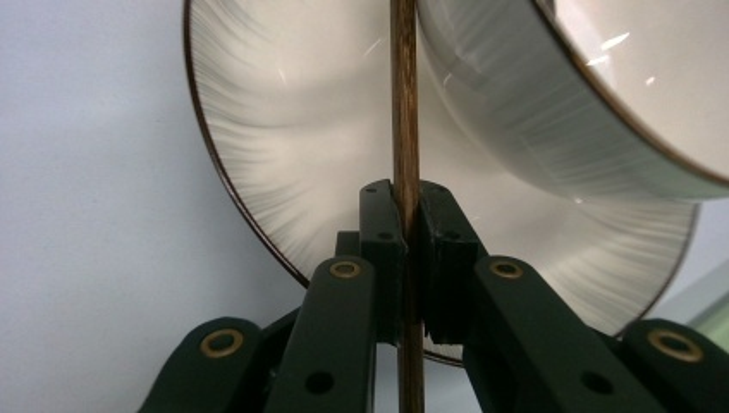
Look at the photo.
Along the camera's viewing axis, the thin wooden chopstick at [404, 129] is 4 inches out.
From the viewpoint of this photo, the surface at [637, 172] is 3 inches away.
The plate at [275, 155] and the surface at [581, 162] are 3 inches apart.
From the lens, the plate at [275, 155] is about 4 inches away.
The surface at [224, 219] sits 4 inches from the camera.
